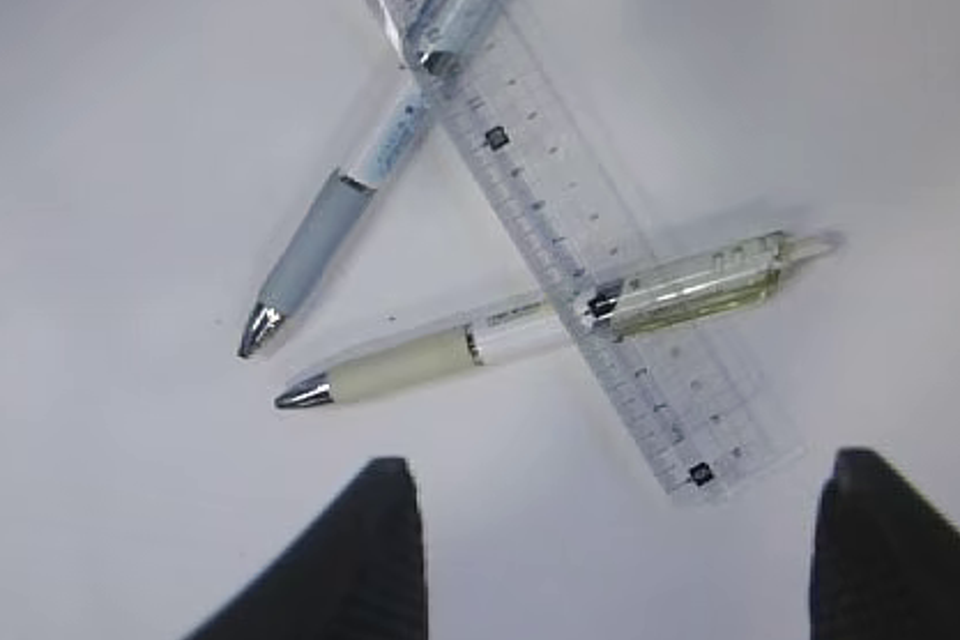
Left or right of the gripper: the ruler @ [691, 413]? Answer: I'd say right.
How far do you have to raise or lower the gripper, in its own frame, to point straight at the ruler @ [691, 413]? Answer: It's 9.0 cm down.
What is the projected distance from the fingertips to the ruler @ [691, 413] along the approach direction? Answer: Roughly 15.4 cm ahead of the tips.
